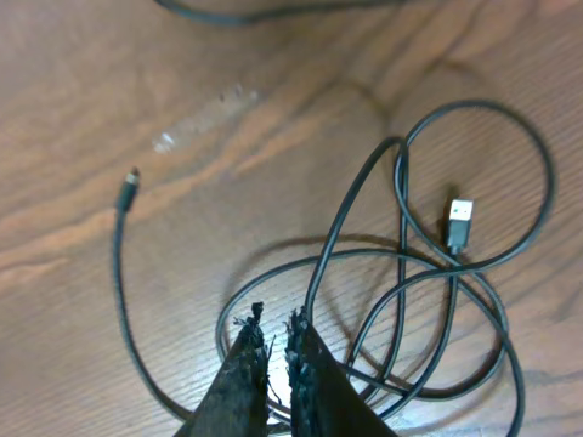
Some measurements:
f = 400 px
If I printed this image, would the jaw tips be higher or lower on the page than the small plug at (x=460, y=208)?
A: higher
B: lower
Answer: B
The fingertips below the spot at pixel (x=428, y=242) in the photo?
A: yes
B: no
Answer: A
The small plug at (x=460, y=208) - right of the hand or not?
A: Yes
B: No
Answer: A
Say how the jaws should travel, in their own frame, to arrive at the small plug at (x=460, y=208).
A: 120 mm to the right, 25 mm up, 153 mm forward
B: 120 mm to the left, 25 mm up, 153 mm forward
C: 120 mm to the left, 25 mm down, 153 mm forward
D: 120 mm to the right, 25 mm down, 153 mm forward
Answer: D
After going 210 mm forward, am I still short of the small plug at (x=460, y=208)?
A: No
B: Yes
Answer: A
